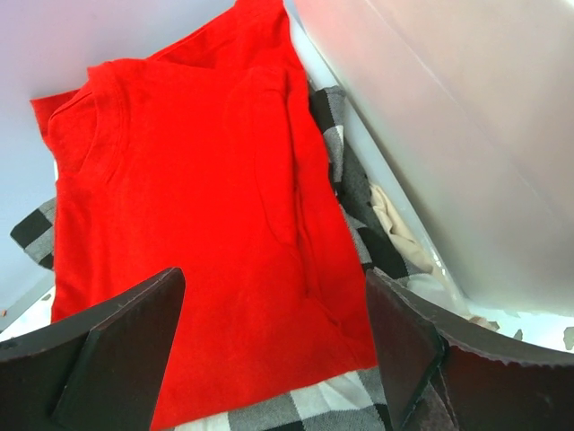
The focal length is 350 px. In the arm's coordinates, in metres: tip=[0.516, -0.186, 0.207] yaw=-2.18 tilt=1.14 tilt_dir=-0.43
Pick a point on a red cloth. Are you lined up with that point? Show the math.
Red cloth: pixel (188, 148)
Going straight down, the gripper lands at: (305, 284)
Error right in the image ~ -0.110 m
Error up in the image ~ 0.114 m
Image right, in the arm's axes = (cos(yaw), sin(yaw)) = (cos(-2.18), sin(-2.18)) = (-0.572, -0.820)
Image up, in the arm's axes = (-sin(yaw), cos(yaw)) = (0.820, -0.572)
Move = error right * image right + error up * image up = -0.110 * (-0.572, -0.820) + 0.114 * (0.820, -0.572) = (0.156, 0.025) m
Goal = tip + move = (0.516, -0.186) + (0.156, 0.025) = (0.672, -0.161) m
Length of the move = sqrt(0.156**2 + 0.025**2) = 0.158 m
Lined up (within 0.02 m)? 0.158 >= 0.02, so no
